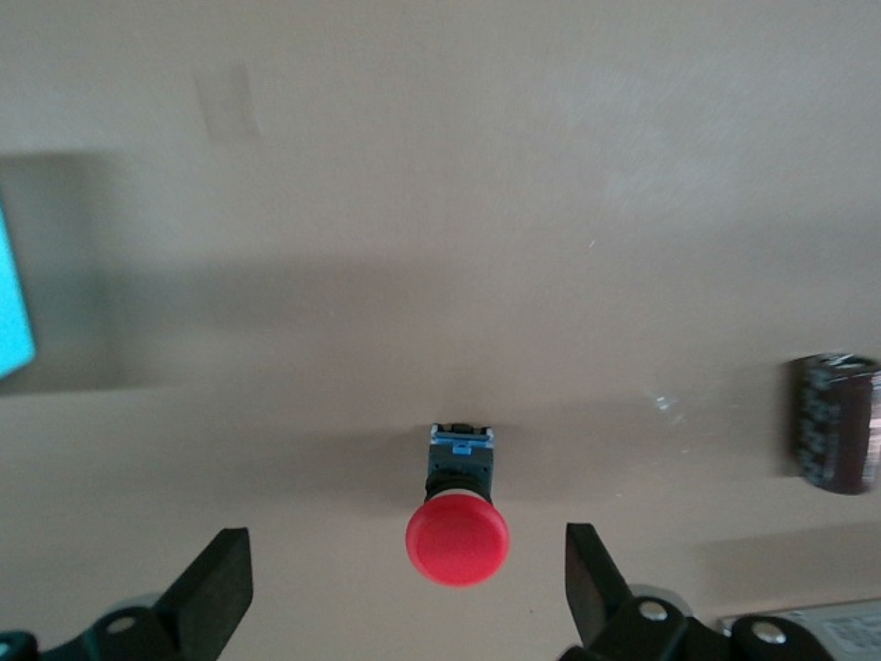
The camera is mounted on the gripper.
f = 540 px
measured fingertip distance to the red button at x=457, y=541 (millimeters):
39
